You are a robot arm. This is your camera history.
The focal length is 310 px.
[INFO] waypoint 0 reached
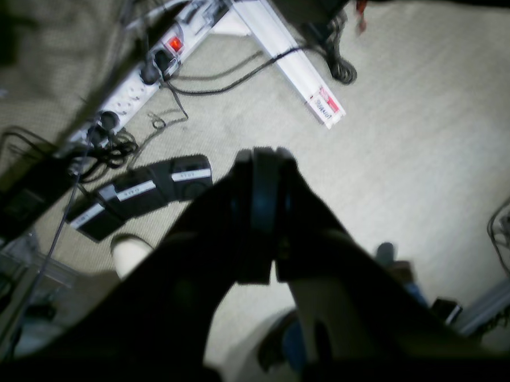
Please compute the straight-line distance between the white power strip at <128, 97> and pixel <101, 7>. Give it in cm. 18.8 centimetres
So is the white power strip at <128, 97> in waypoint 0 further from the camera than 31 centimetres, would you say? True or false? True
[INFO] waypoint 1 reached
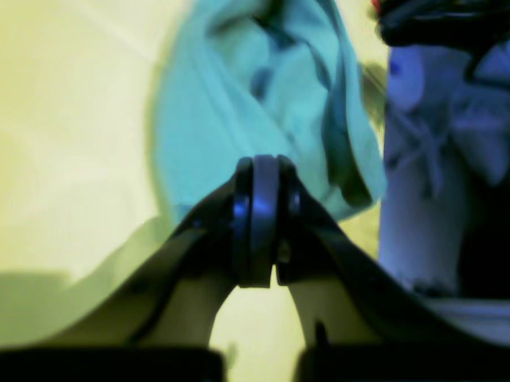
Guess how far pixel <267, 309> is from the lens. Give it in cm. 23.7 centimetres
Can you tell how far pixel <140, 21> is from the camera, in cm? 25.1 centimetres
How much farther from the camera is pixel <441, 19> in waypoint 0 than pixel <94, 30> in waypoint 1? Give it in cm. 57.0 centimetres
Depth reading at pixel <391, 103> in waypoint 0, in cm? 87.1 centimetres
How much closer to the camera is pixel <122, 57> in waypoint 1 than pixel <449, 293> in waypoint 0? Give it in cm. 105.4 centimetres
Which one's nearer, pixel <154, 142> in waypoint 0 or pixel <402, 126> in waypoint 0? Pixel <154, 142> in waypoint 0
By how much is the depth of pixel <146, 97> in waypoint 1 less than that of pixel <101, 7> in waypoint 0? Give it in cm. 38.8 centimetres
